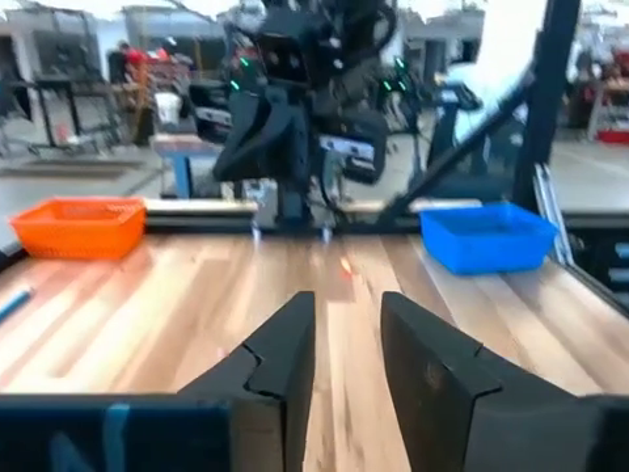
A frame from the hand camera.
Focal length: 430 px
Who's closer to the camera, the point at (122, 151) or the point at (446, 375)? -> the point at (446, 375)
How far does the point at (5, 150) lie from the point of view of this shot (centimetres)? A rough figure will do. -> approx. 518 cm
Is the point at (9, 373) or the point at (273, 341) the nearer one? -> the point at (273, 341)
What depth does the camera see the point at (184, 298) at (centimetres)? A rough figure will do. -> approx. 48 cm
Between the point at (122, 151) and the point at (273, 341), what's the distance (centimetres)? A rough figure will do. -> approx. 592 cm
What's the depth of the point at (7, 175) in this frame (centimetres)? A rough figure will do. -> approx. 437 cm
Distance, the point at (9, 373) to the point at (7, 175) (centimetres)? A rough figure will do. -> approx. 502 cm
